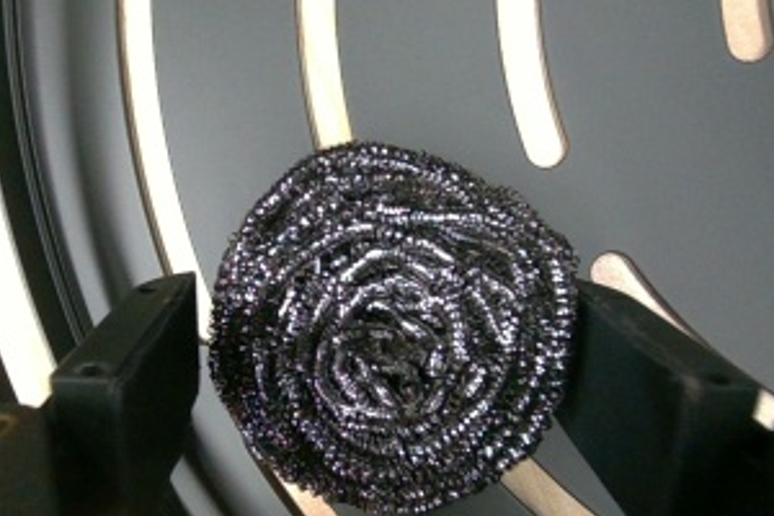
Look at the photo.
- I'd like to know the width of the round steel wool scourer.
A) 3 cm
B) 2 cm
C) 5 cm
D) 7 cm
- C)
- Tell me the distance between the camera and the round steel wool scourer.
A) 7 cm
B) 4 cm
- A)
